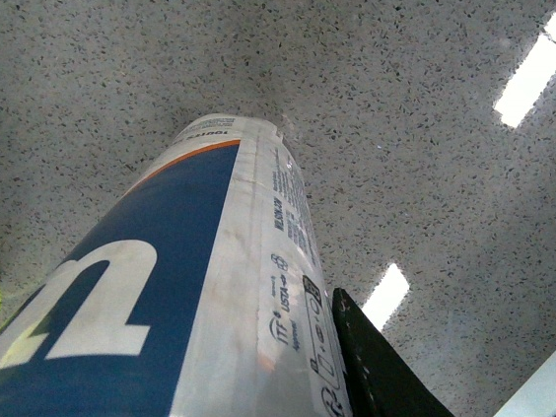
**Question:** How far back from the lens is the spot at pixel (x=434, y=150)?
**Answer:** 25.1 centimeters

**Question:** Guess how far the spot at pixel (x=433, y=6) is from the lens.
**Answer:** 22.2 centimeters

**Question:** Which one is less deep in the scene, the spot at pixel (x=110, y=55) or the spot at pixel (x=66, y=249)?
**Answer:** the spot at pixel (x=110, y=55)

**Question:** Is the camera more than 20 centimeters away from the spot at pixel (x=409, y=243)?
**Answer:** yep

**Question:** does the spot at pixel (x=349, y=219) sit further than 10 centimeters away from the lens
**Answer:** yep

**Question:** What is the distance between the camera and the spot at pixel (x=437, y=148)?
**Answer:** 25.1 centimeters

